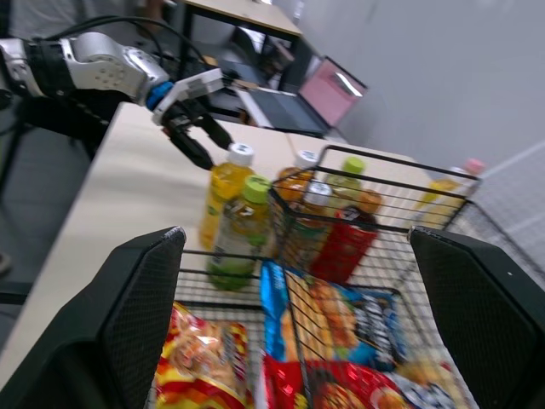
Give an estimate of the distance between the surface at <414, 386> and the surface at <54, 47>. Round it.
Answer:
About 0.51 meters.
Depth ordering question: the surface at <271, 288> in front of the surface at <414, 386> relative to the camera? Answer yes or no.
Answer:
No.
Which is the closer of the two, the surface at <320, 243> or the surface at <266, 354>?
Answer:
The surface at <266, 354>.
what's the real distance the surface at <371, 393> to the surface at <432, 256>
Round it.
Answer:
About 0.22 meters.
Do you think the surface at <54, 47> or the surface at <432, 256> is closer to the camera?
Answer:
The surface at <432, 256>.
The surface at <271, 288> from the surface at <266, 354>, distance? Round it.
Answer:
About 0.08 meters.
Depth to the surface at <371, 393>, please. Round it.
Answer:
About 0.26 meters.
